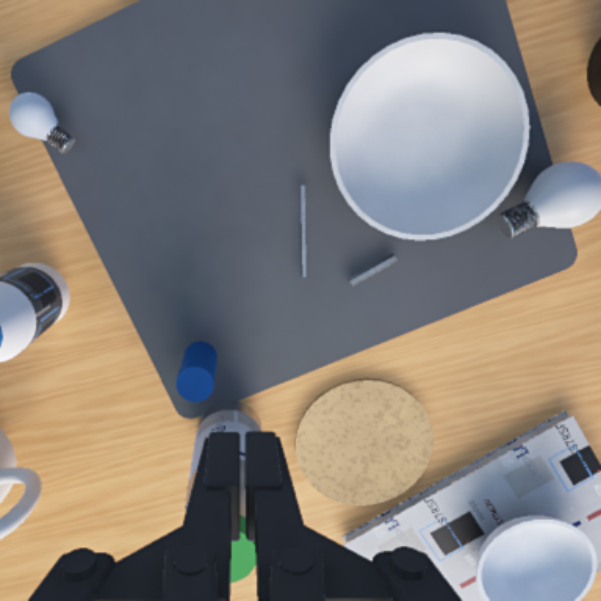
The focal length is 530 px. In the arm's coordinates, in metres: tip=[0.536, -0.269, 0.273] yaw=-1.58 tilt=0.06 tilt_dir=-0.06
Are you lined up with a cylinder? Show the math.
Cylinder: at (197, 371)
Where the gripper would land: (240, 260)
Offset right in the image ≈ -0.025 m
Offset up in the image ≈ -0.057 m
Image right, in the arm's axes = (cos(yaw), sin(yaw)) = (cos(-1.58), sin(-1.58)) = (-0.009, -1.000)
Image up, in the arm's axes = (-sin(yaw), cos(yaw)) = (1.000, -0.009)
Move = offset right × image right + offset up × image up = -0.025 × (-0.009, -1.000) + (-0.057) × (1.000, -0.009) = (-0.057, 0.026) m
New position = tip + move = (0.536, -0.269) + (-0.057, 0.026) = (0.479, -0.243) m
Length of the move = √((-0.057)² + 0.026²) = 0.063 m
Lined up (within 0.02 m)? 0.063 ≥ 0.02, so no
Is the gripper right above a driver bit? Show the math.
Driver bit: at (302, 227)
Where the gripper would land: (240, 260)
Offset right in the image ≈ 0.040 m
Offset up in the image ≈ 0.020 m
Image right, in the arm's axes = (cos(yaw), sin(yaw)) = (cos(-1.58), sin(-1.58)) = (-0.009, -1.000)
Image up, in the arm's axes = (-sin(yaw), cos(yaw)) = (1.000, -0.009)
Move = offset right × image right + offset up × image up = 0.040 × (-0.009, -1.000) + 0.020 × (1.000, -0.009) = (0.020, -0.040) m
New position = tip + move = (0.536, -0.269) + (0.020, -0.040) = (0.556, -0.309) m
Length of the move = √(0.020² + (-0.040)²) = 0.045 m
Lined up (within 0.02 m)? 0.045 ≥ 0.02, so no
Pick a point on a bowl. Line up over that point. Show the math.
Bowl: at (429, 136)
Where the gripper would land: (240, 260)
Offset right in the image ≈ 0.115 m
Offset up in the image ≈ 0.074 m
Image right, in the arm's axes = (cos(yaw), sin(yaw)) = (cos(-1.58), sin(-1.58)) = (-0.009, -1.000)
Image up, in the arm's axes = (-sin(yaw), cos(yaw)) = (1.000, -0.009)
Move = offset right × image right + offset up × image up = 0.115 × (-0.009, -1.000) + 0.074 × (1.000, -0.009) = (0.073, -0.116) m
New position = tip + move = (0.536, -0.269) + (0.073, -0.116) = (0.609, -0.385) m
Length of the move = √(0.073² + (-0.116)²) = 0.137 m
Lined up before moving (within 0.02 m)? 0.137 ≥ 0.02, so no
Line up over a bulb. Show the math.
Bulb: at (38, 121)
Where the gripper would land: (240, 260)
Offset right in the image ≈ -0.114 m
Offset up in the image ≈ 0.085 m
Image right, in the arm's axes = (cos(yaw), sin(yaw)) = (cos(-1.58), sin(-1.58)) = (-0.009, -1.000)
Image up, in the arm's axes = (-sin(yaw), cos(yaw)) = (1.000, -0.009)
Move = offset right × image right + offset up × image up = -0.114 × (-0.009, -1.000) + 0.085 × (1.000, -0.009) = (0.086, 0.113) m
New position = tip + move = (0.536, -0.269) + (0.086, 0.113) = (0.622, -0.156) m
Length of the move = √(0.086² + 0.113²) = 0.142 m
Lined up before moving (within 0.02 m)? 0.142 ≥ 0.02, so no
